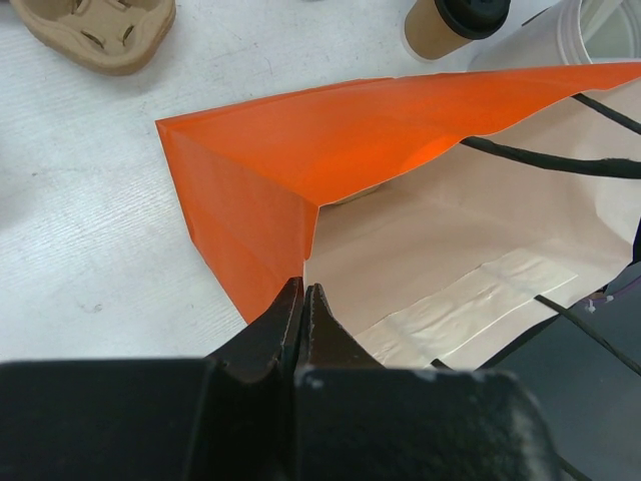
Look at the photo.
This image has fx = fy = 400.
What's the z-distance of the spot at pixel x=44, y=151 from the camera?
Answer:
The spot at pixel x=44, y=151 sits about 347 millimetres away.
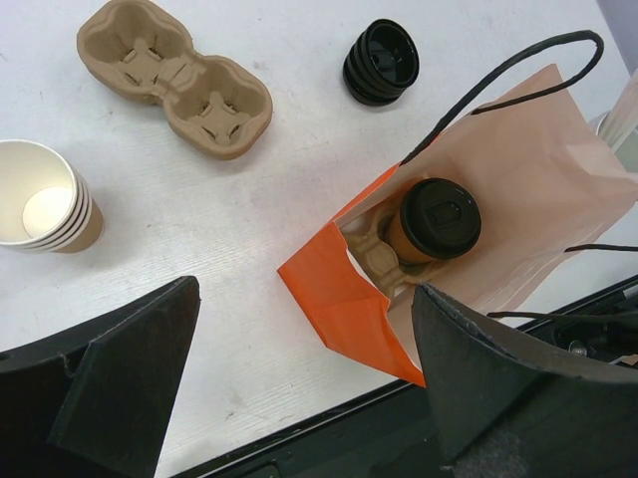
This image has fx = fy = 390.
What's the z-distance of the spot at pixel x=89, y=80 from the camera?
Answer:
The spot at pixel x=89, y=80 sits about 463 millimetres away.
